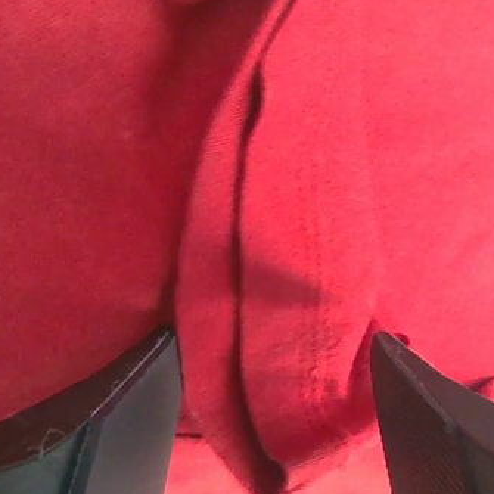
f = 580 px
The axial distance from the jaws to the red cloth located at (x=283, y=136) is 0.7 inches.
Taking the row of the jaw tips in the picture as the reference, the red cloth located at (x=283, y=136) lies above it.
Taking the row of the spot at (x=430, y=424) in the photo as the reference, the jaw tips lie above it.
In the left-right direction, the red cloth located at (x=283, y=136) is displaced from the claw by 0.1 inches to the right.
